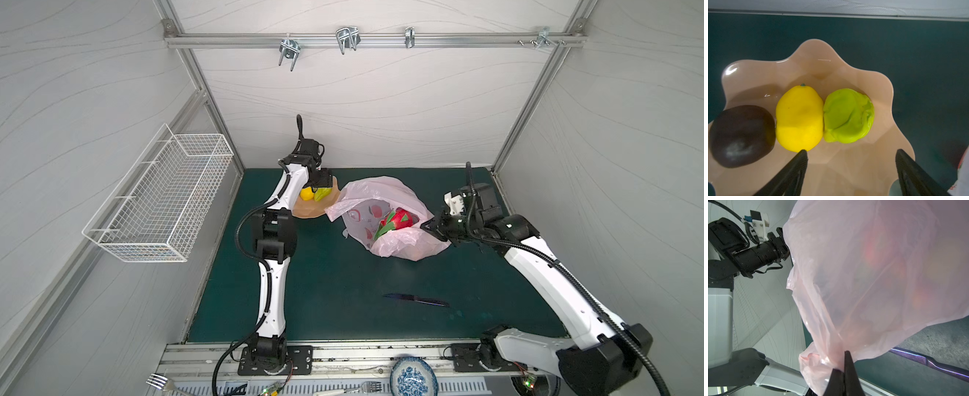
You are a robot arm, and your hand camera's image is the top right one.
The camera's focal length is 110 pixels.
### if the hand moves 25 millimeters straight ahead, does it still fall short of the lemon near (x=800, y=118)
yes

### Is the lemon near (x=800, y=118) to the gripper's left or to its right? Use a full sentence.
The side of the gripper that the lemon near (x=800, y=118) is on is the left.

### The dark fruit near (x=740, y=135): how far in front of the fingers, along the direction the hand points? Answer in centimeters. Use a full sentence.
The remaining forward travel before the fingers are even with the dark fruit near (x=740, y=135) is 2.1 centimeters.

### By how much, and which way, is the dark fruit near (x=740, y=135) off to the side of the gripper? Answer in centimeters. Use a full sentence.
The arm's lateral step to align the jaws with the dark fruit near (x=740, y=135) is 11.1 centimeters to the left.

